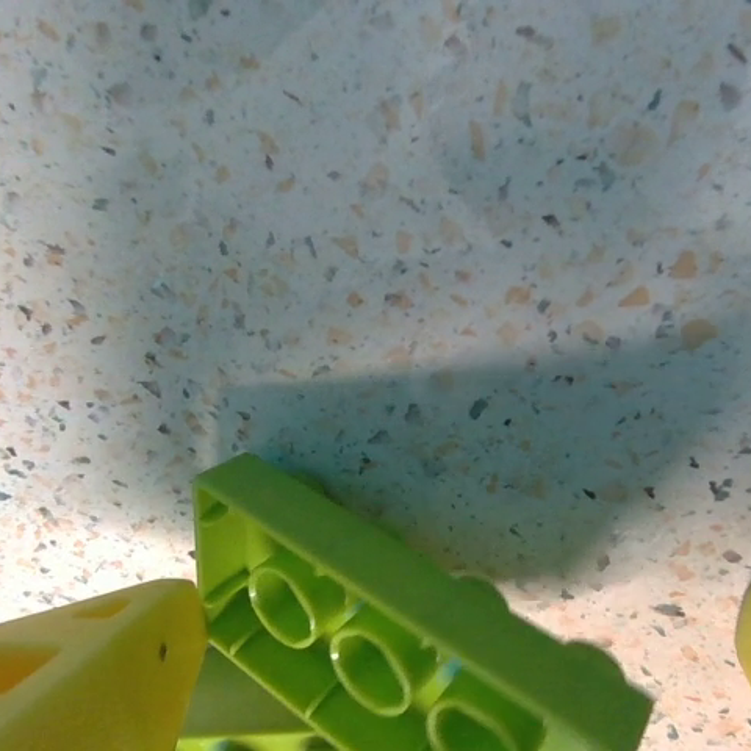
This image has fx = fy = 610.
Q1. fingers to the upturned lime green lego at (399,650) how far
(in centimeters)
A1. 1.6 cm

